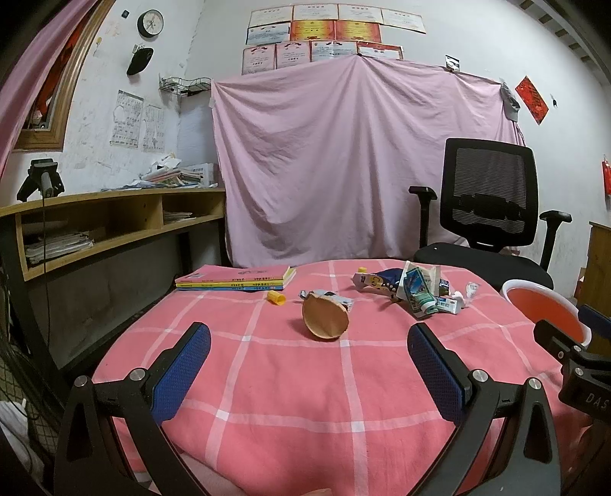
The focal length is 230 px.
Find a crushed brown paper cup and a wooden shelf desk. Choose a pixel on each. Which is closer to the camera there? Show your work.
Crushed brown paper cup: pixel (325, 318), depth ≈ 23.7 cm
Wooden shelf desk: pixel (111, 225), depth ≈ 67.9 cm
Comparison: 23.7 < 67.9
Answer: crushed brown paper cup
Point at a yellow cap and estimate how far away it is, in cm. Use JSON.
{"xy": [276, 298], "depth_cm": 31.8}
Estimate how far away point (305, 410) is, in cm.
15.4
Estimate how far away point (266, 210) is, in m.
1.16
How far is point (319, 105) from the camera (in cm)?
103.1
